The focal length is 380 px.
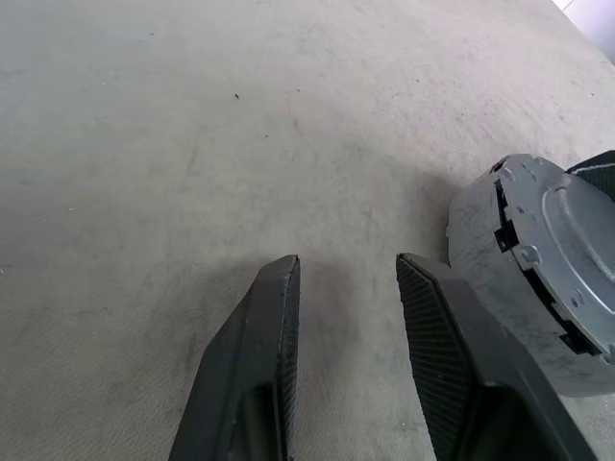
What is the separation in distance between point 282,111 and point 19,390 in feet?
0.38

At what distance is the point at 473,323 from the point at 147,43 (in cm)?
14.0

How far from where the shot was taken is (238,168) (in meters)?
0.12

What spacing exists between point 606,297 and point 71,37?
0.18 metres

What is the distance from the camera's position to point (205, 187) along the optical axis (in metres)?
0.11

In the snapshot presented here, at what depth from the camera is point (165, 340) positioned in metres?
0.09

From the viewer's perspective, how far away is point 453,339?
0.07 metres

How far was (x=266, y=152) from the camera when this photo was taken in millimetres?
129

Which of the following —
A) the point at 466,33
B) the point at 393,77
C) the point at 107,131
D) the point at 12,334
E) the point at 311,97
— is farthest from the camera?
the point at 466,33

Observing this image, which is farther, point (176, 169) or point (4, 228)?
point (176, 169)

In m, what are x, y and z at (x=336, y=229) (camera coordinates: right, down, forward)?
(0.010, -0.001, 0.122)

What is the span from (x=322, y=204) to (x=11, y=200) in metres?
0.09

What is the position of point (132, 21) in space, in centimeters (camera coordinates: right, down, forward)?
(-6.5, -7.9, 13.8)

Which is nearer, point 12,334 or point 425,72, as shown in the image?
point 12,334

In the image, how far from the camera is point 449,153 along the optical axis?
0.568 feet

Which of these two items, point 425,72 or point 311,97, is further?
point 425,72

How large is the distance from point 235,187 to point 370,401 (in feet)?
0.23

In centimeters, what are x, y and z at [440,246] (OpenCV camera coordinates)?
(5.1, 0.5, 14.2)

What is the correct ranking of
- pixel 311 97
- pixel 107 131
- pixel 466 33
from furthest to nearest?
1. pixel 466 33
2. pixel 311 97
3. pixel 107 131

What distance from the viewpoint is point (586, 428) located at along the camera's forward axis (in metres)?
0.12

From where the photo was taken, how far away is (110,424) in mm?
75

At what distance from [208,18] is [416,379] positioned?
158 millimetres

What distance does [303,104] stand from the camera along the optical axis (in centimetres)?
15.0
